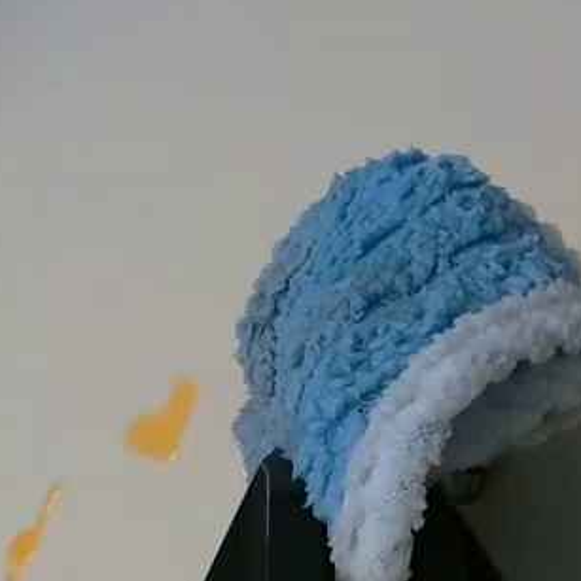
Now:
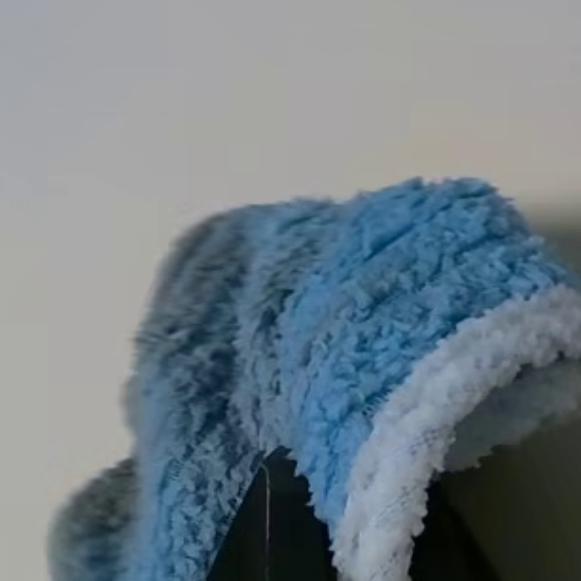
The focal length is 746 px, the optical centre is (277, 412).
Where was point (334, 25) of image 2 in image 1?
[333, 51]
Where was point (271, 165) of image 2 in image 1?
[285, 136]
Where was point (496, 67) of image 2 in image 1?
[424, 72]
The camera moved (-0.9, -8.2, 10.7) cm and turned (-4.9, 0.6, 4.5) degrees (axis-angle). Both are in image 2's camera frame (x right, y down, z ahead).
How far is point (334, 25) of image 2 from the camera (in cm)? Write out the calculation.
Match in image 1: (333, 51)
Lens distortion: small
Corrected for the turn = (333, 51) rotated by (4.9, -0.6, -4.5) degrees = (295, -34)
Parallax in y = -34 - 25 = -59 px
Pixels from centre = -34 - 412 = -446 px
Depth = (focal length × move down - pixels from centre × move ahead) / parallax = (746 × (-8.2) - (-446) × 10.7) / (-59) = (-6117.2 - (-4772.2)) / (-59) = -1345 / (-59) = 22.8 cm
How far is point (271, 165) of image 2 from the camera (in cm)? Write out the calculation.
Match in image 1: (285, 136)
Lens distortion: small
Corrected for the turn = (285, 136) rotated by (4.9, -0.6, -4.5) degrees = (252, 61)
Parallax in y = 61 - 165 = -104 px
Pixels from centre = 61 - 412 = -351 px
Depth = (focal length × move down - pixels from centre × move ahead) / parallax = (746 × (-8.2) - (-351) × 10.7) / (-104) = (-6117.2 - (-3755.7)) / (-104) = -2361.5 / (-104) = 22.7 cm
